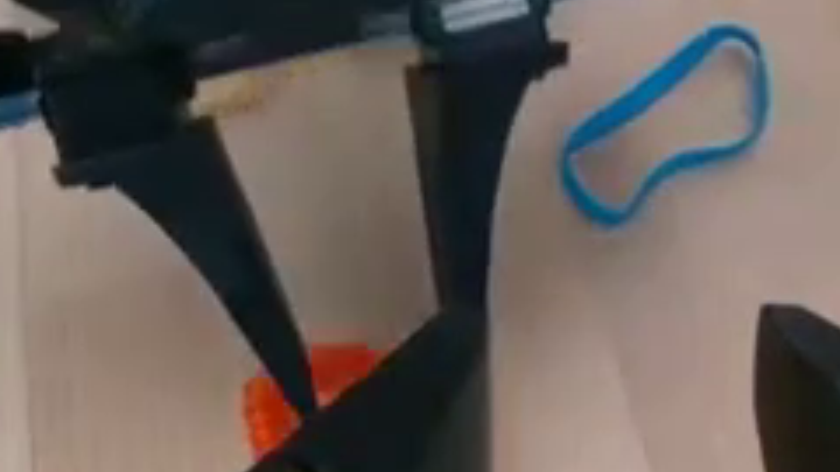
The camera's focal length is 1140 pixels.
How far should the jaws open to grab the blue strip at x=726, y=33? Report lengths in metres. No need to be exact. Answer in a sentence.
The width of the blue strip at x=726, y=33 is 0.03m.
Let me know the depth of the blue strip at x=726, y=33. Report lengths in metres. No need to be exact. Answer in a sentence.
The camera is separated from the blue strip at x=726, y=33 by 0.32m.
